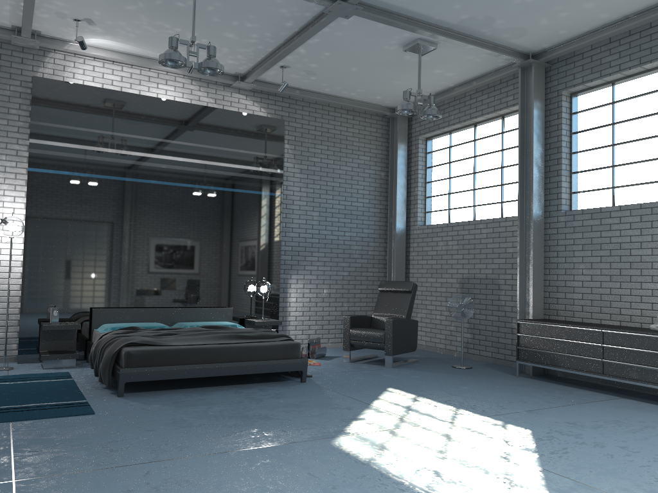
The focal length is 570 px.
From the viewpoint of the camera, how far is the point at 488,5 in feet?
19.5

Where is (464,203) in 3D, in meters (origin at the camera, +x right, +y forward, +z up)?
(2.08, 8.76, 0.67)

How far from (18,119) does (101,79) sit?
1151 mm

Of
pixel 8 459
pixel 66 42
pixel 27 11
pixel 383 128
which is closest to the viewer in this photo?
pixel 8 459

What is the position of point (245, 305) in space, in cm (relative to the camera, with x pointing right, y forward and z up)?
(-121, 823, -86)

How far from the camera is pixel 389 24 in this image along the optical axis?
6159 millimetres

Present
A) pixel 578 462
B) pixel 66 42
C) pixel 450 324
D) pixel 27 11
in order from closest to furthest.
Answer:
pixel 578 462 → pixel 27 11 → pixel 66 42 → pixel 450 324

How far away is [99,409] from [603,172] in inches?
234

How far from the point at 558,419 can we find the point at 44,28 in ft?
22.8

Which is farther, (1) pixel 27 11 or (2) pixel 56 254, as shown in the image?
(2) pixel 56 254

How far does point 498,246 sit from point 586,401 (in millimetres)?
2814

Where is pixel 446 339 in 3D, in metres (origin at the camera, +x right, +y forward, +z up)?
(1.78, 8.67, -1.41)

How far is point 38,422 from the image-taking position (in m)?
4.24

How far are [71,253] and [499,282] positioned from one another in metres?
5.60

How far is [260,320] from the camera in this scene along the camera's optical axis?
7908 mm

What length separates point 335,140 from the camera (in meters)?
9.26

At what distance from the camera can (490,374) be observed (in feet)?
22.6

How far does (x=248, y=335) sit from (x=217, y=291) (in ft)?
6.75

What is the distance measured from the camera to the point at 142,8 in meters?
6.19

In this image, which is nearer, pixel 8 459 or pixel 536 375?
pixel 8 459

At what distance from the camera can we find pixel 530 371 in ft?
22.6

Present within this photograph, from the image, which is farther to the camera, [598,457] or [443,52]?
[443,52]

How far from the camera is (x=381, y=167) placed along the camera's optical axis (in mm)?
9694
